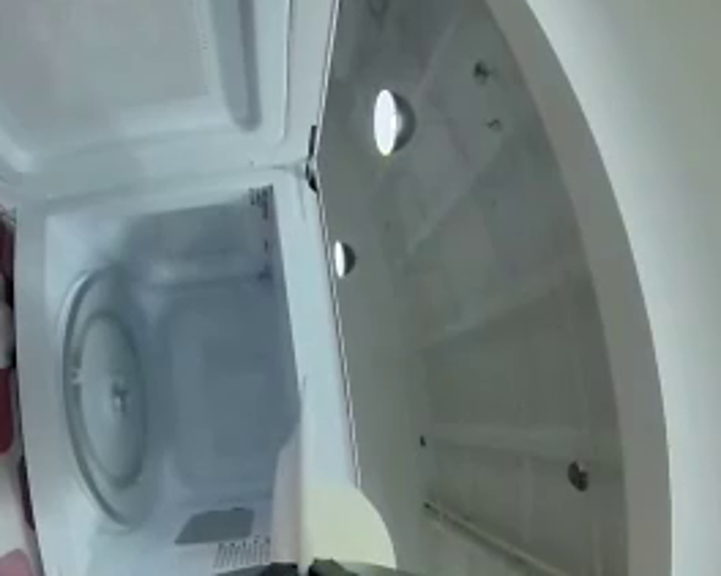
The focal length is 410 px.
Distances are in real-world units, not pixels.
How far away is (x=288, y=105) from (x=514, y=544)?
428.7 centimetres

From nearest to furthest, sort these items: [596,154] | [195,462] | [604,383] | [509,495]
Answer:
[195,462] → [596,154] → [604,383] → [509,495]

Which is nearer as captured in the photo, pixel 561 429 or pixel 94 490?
pixel 94 490

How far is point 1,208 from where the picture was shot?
0.789 ft

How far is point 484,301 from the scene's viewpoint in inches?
153.22

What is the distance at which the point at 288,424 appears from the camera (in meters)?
0.49

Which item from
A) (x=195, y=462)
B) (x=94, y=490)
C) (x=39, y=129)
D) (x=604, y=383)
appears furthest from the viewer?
(x=604, y=383)

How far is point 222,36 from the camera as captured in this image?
18.6 cm

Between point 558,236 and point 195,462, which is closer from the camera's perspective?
point 195,462

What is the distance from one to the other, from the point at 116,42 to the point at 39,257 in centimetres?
17.3

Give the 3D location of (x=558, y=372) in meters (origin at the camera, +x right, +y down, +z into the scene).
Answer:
(1.526, 0.607, 3.031)

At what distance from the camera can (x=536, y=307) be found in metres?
3.25

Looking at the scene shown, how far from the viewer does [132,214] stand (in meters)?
0.29

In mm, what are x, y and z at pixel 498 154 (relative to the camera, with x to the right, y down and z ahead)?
(1168, -1135, 3468)

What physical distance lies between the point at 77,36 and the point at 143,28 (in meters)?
0.03

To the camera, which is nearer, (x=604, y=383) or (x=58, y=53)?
(x=58, y=53)

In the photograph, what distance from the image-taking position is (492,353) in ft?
12.48

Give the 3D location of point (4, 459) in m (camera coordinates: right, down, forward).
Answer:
(-0.251, 0.116, 0.208)

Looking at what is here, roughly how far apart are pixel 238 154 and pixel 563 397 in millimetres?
3271

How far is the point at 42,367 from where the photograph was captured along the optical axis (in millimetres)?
233

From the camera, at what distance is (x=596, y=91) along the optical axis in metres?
1.51

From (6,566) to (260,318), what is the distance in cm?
38.9

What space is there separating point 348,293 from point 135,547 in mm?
5373
